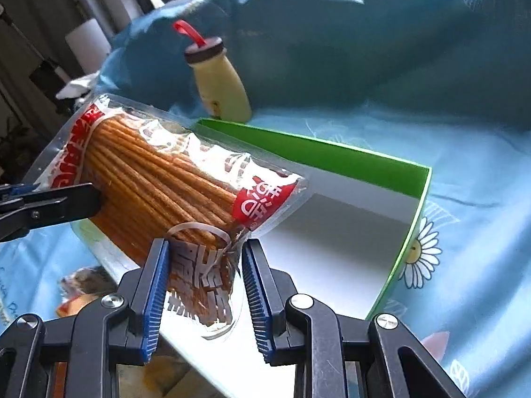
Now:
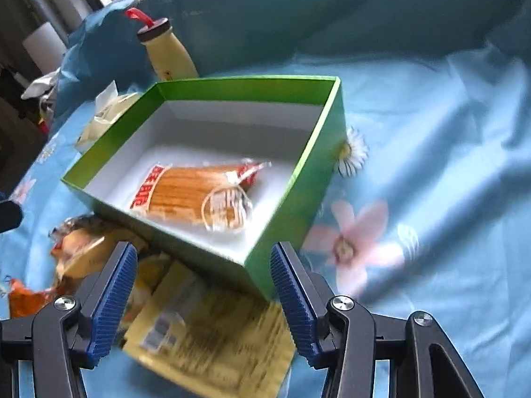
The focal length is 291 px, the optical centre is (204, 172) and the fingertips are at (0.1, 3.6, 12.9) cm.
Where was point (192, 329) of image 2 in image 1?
out of view
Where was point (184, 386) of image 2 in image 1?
out of view
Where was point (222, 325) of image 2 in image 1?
out of view
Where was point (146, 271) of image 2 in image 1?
[160, 369]
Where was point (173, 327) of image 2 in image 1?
out of view
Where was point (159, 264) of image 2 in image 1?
[175, 365]
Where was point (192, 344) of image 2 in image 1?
out of view
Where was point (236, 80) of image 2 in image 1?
[302, 139]
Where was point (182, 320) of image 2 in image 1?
out of view
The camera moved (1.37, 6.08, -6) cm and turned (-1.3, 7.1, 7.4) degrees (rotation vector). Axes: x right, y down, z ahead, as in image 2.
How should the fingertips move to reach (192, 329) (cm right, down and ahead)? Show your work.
Match in image 1: out of view, so can't triangulate
Estimated depth ≈ 19.0 cm
Right of the camera ≈ -0.9 cm
Down from the camera ≈ 11.4 cm
From the fingertips = (right, down, depth) - fingertips = (-0.9, 11.4, 19.0) - (0.1, 3.6, 12.9) = (-1.0, 7.8, 6.1) cm
Would the fingertips close on that exact spot? no
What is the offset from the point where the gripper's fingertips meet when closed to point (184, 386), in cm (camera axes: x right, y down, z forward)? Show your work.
Match in image 1: out of view, so can't triangulate
Estimated depth ≈ 16.2 cm
Right of the camera ≈ -1.4 cm
Down from the camera ≈ 14.9 cm
From the fingertips = (right, down, depth) - fingertips = (-1.4, 14.9, 16.2) - (0.1, 3.6, 12.9) = (-1.5, 11.3, 3.3) cm
Would the fingertips close on that exact spot? no
